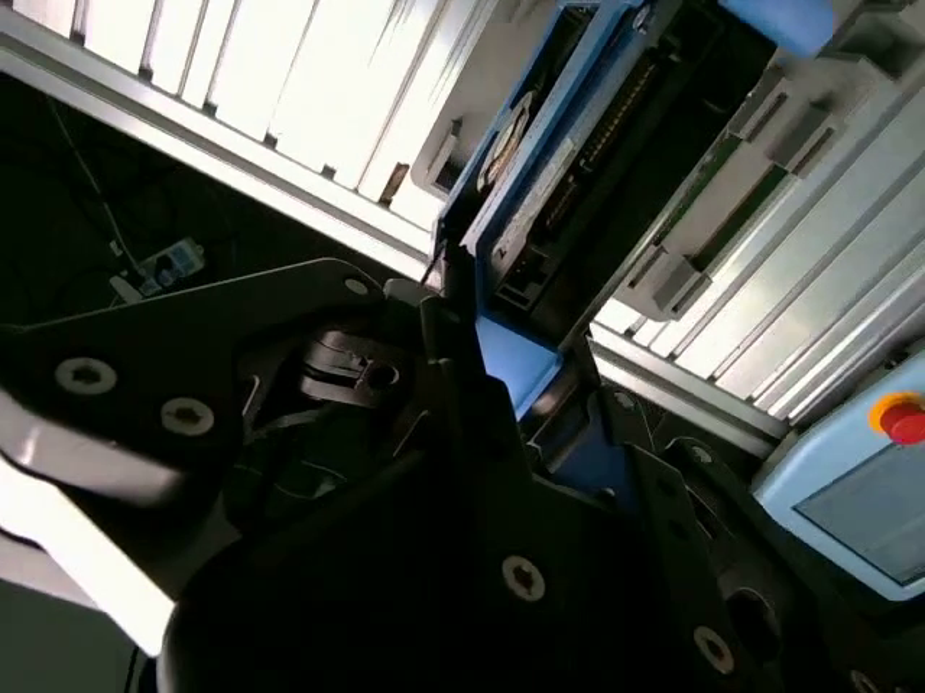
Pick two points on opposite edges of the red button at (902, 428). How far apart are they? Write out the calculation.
True size: about 2.8 cm
Edge pixels: (902, 403), (902, 443)
Size in the image = 443 - 403 = 40 px
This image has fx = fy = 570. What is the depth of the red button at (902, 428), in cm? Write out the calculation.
Distance = focal length * true size / size in the image = 570 * 2.8 / 40 = 39.9 cm
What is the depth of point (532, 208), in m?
0.128
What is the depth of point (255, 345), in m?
0.086
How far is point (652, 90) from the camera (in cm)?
11.2
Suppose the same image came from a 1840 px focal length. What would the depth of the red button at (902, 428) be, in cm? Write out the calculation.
Distance = focal length * true size / size in the image = 1840 * 2.8 / 40 = 128.8 cm
